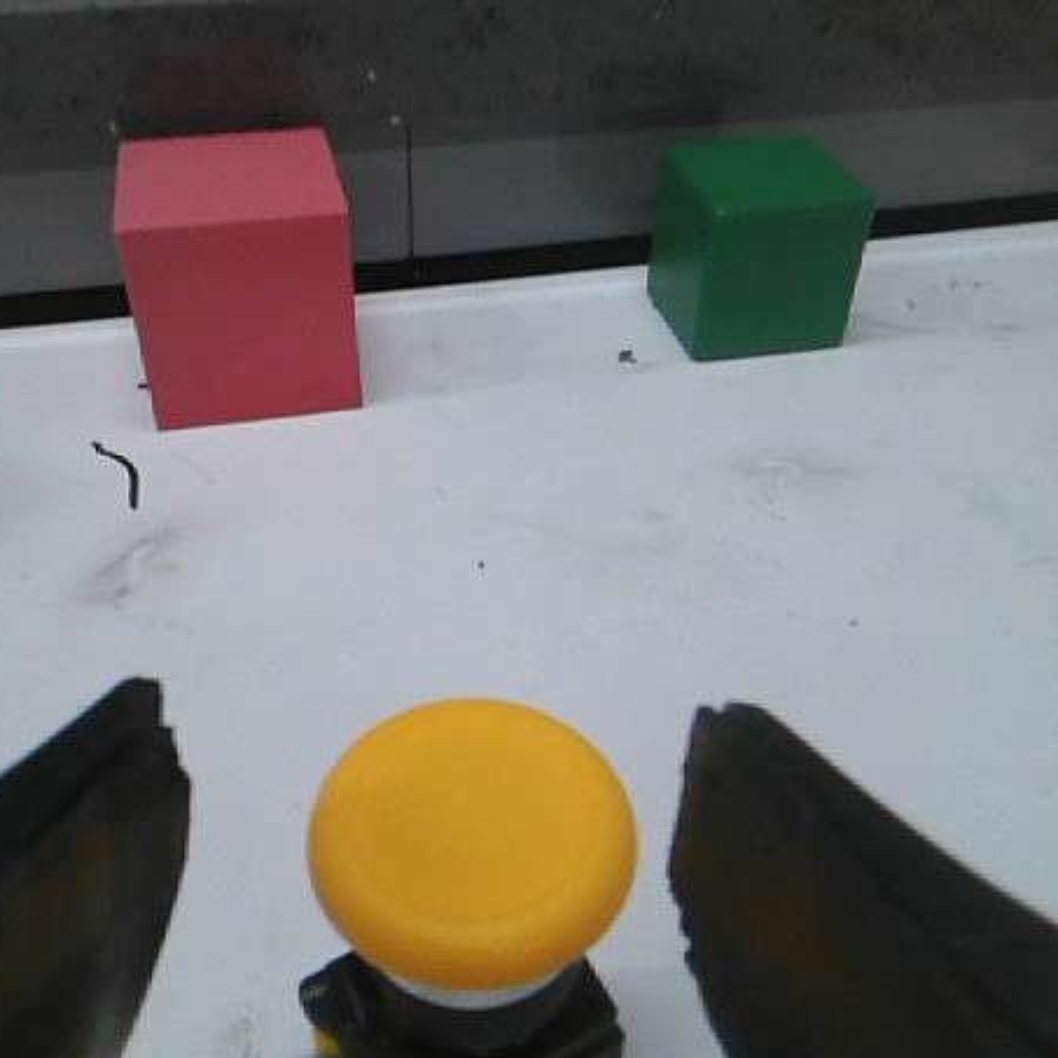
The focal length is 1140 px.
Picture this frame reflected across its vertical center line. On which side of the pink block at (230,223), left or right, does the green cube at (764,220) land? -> left
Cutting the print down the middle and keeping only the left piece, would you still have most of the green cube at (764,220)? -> no
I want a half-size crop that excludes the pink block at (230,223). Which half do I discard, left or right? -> left
